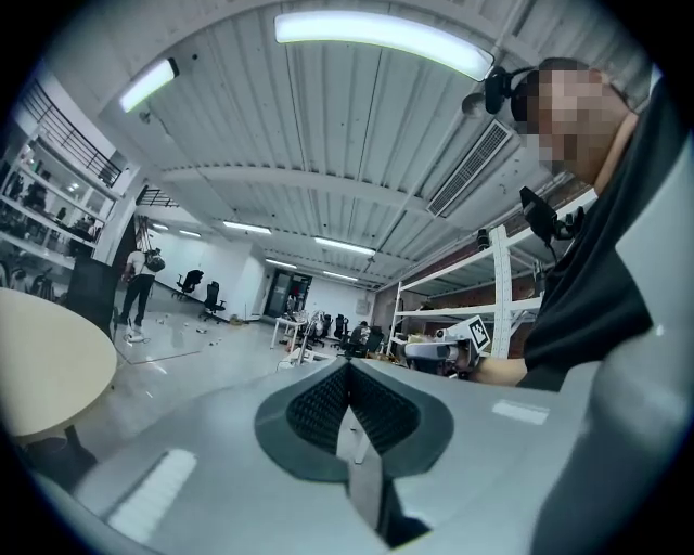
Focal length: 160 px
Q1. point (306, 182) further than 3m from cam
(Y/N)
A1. N.

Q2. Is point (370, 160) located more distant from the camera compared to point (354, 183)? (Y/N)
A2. N.

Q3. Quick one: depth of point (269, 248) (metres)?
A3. 5.19

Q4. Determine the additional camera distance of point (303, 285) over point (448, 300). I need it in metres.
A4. 2.83

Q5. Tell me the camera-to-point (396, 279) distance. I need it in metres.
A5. 4.74

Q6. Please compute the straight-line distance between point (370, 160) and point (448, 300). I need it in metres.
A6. 2.26

